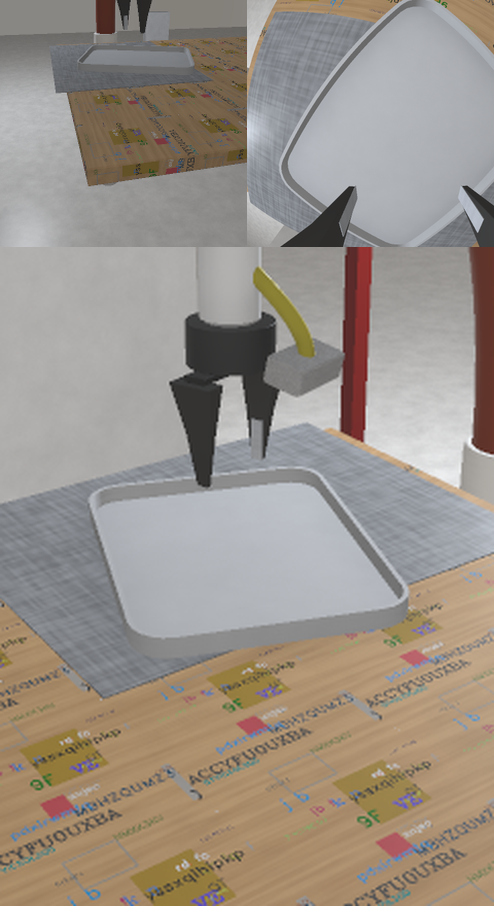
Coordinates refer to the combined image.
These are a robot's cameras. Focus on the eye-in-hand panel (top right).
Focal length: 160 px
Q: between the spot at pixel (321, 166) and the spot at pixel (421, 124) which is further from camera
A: the spot at pixel (321, 166)
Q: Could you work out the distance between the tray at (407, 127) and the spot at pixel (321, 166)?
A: 121 mm
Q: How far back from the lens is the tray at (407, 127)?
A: 168 mm
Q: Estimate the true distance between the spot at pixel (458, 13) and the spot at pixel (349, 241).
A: 383 mm
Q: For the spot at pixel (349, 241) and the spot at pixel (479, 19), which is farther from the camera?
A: the spot at pixel (349, 241)
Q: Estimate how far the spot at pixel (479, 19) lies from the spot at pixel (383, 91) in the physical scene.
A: 166 mm
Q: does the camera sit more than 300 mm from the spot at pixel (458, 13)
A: no
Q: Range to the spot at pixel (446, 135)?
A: 163 mm
